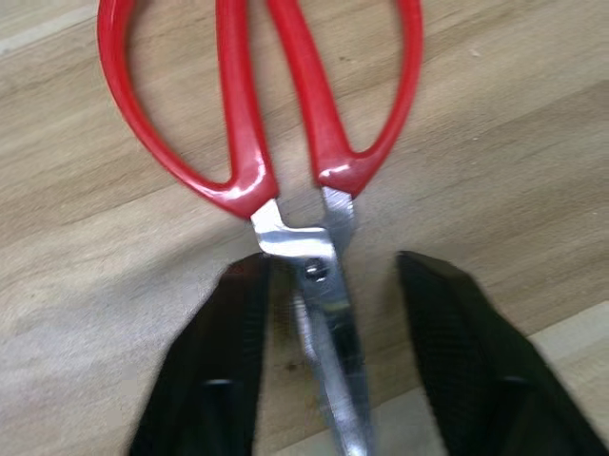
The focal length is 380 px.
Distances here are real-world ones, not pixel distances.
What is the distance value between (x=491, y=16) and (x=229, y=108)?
0.08 m

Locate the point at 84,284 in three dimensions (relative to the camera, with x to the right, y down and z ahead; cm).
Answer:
(-6.3, 1.6, 10.6)

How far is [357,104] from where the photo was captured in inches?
4.22

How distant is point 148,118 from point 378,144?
2.61 inches

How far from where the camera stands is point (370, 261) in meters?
0.10

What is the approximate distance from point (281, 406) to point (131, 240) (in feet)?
0.20

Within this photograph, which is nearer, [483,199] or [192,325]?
[192,325]

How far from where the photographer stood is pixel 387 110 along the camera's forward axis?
0.11m

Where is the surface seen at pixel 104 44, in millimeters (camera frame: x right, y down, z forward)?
(-56, -52, 103)

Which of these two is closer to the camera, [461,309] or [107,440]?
[461,309]

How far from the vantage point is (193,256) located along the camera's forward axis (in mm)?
105

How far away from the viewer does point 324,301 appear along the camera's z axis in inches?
3.87

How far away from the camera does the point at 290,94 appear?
0.353 ft

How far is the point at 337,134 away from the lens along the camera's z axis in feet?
0.33

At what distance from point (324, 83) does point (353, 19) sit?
2.4cm

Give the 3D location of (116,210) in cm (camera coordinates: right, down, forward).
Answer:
(-5.4, -0.6, 10.7)

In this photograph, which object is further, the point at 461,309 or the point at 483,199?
the point at 483,199

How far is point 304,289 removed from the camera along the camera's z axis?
99 millimetres

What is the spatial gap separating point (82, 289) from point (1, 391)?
0.120ft

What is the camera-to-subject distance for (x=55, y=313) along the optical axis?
0.11 metres

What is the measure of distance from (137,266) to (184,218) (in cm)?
1.9
